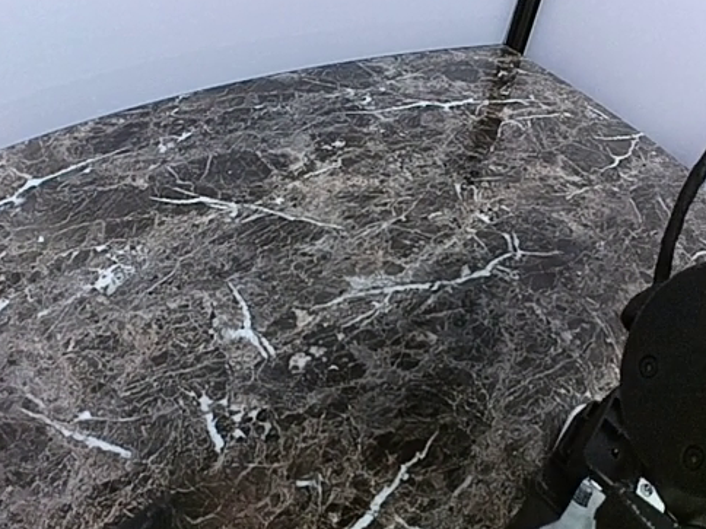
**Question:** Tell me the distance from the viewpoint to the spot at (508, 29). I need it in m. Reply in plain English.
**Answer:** The distance between the lens and the spot at (508, 29) is 0.825 m.

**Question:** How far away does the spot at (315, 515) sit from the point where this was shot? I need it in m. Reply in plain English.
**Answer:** Looking through the camera, the spot at (315, 515) is about 0.252 m away.

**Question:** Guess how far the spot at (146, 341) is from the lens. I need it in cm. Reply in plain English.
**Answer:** The distance from the camera to the spot at (146, 341) is 31.5 cm.

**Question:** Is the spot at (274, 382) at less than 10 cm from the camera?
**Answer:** No.

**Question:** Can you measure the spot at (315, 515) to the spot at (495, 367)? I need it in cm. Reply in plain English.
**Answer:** Taking depth into account, the spot at (315, 515) and the spot at (495, 367) are 15.9 cm apart.

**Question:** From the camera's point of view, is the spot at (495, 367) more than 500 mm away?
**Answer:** No.

